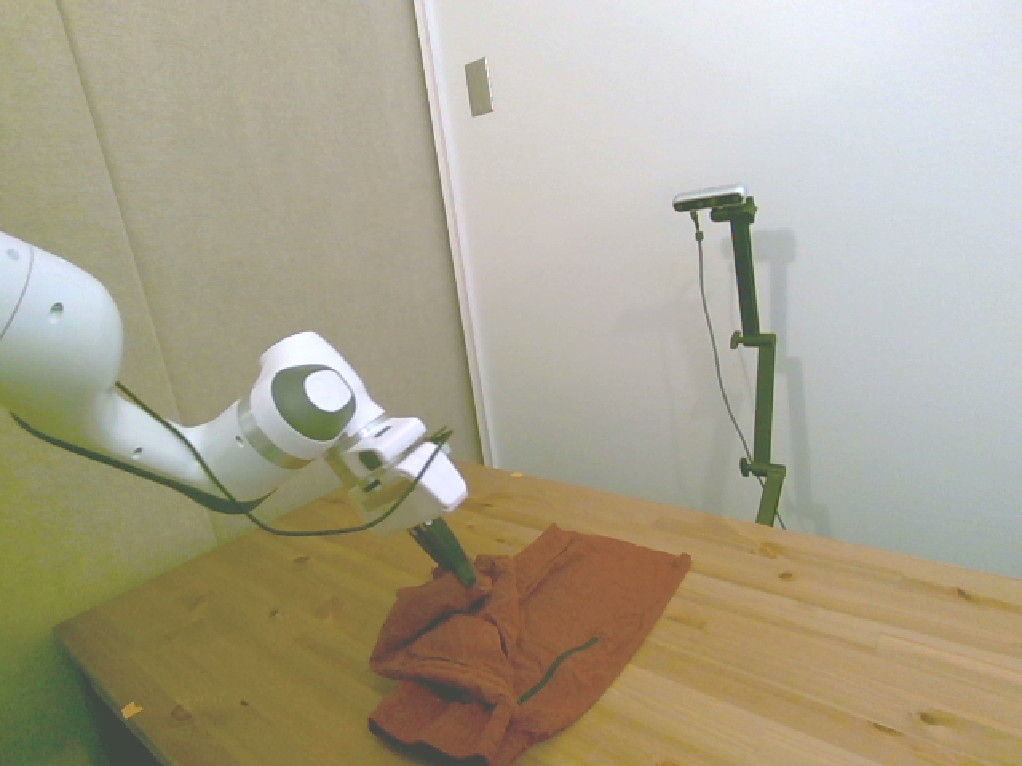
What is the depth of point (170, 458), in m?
0.594
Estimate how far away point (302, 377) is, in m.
0.618
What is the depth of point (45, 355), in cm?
42.8
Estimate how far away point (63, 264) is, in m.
0.452
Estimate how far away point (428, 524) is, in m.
0.722
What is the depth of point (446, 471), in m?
0.673
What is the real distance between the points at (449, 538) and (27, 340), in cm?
45.7
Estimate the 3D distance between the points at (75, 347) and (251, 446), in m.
0.195
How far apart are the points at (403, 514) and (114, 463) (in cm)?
29.4
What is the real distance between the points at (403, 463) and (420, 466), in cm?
1.9
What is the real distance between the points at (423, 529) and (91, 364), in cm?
38.8
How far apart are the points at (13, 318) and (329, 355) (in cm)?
31.6
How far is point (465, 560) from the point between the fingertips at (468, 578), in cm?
2.4
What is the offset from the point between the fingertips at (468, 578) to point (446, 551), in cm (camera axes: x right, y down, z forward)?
-2.5, -3.8, -2.1
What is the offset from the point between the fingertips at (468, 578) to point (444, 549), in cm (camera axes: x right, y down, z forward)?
-2.6, -4.0, -2.2
